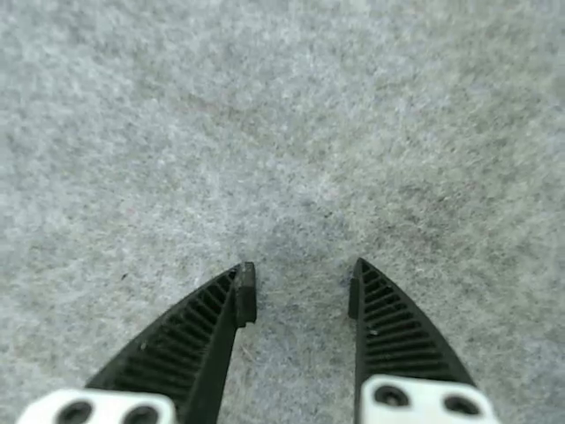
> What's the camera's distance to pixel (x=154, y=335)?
It's about 93 millimeters away.
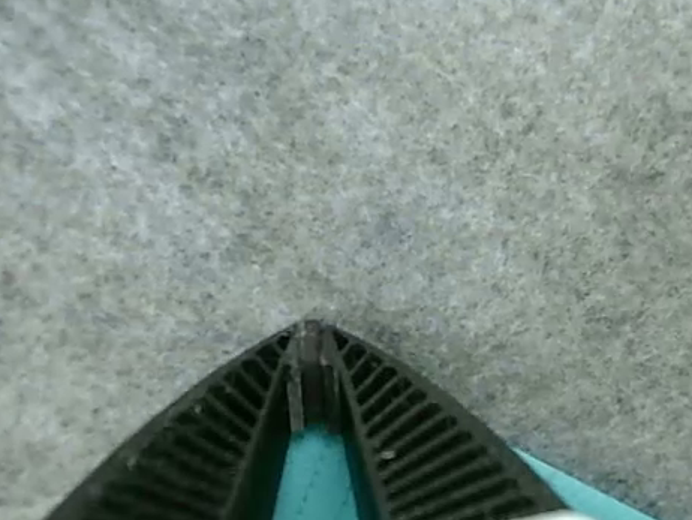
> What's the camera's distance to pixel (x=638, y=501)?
It's about 133 millimeters away.
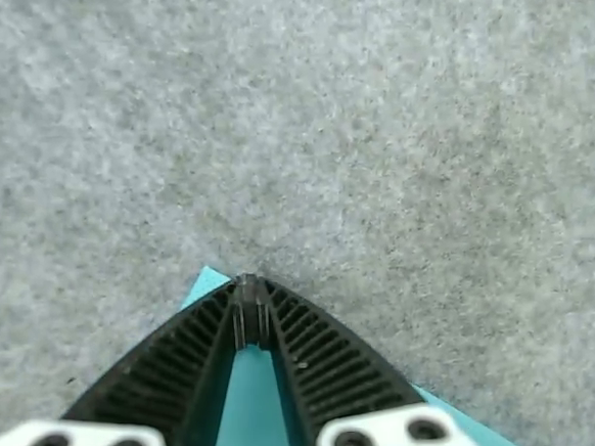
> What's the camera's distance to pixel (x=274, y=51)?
It's about 128 millimeters away.
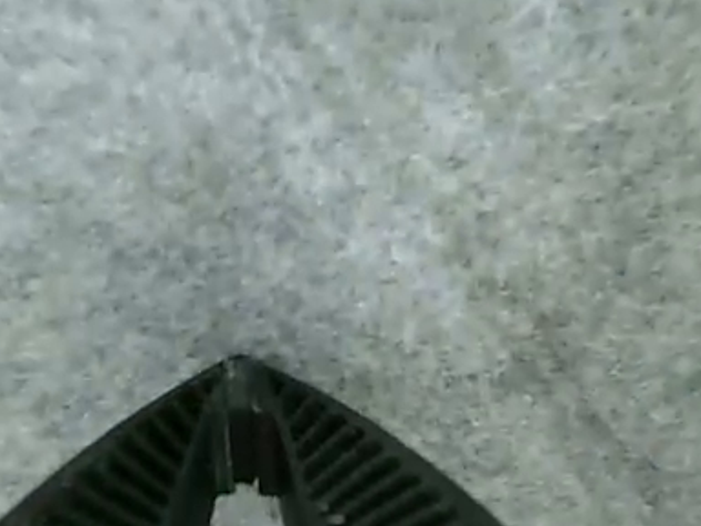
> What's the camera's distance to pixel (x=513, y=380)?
It's about 122 millimeters away.
